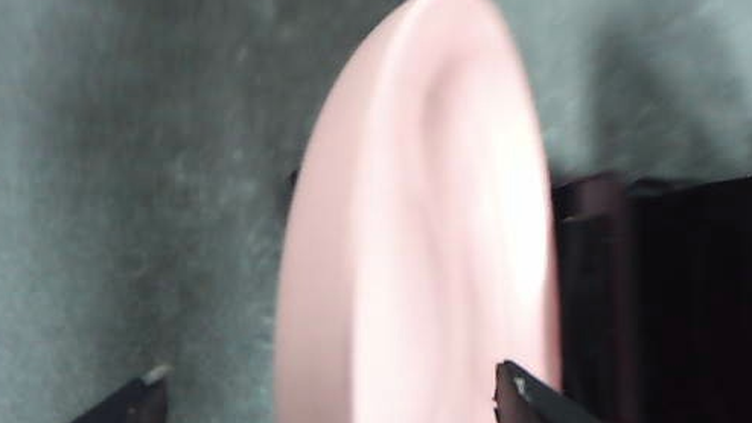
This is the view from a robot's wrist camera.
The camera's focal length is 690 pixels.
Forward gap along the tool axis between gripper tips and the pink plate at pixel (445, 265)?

about 11.0 centimetres

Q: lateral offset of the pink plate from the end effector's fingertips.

right: 3.7 centimetres

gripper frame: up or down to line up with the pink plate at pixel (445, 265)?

down

